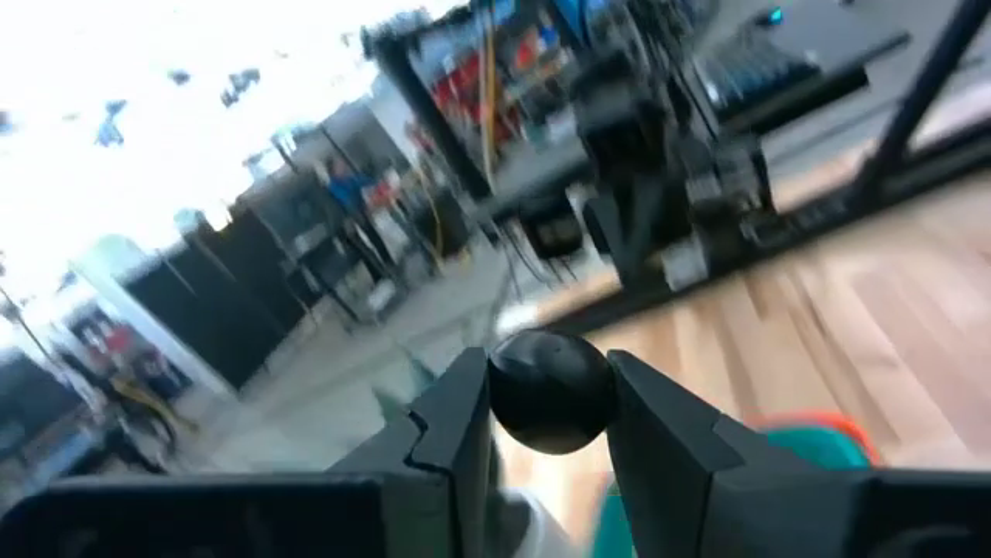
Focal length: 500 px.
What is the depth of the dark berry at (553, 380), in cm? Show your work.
Real size ~ 2.4 cm
Endpoints: (553, 332), (553, 453)
Size in the image = 453 - 332 = 121 px
Depth = focal length * real size / size in the image = 500 * 2.4 / 121 = 9.9 cm
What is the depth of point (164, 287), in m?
3.826
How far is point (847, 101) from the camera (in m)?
0.754
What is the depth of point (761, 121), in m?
0.776
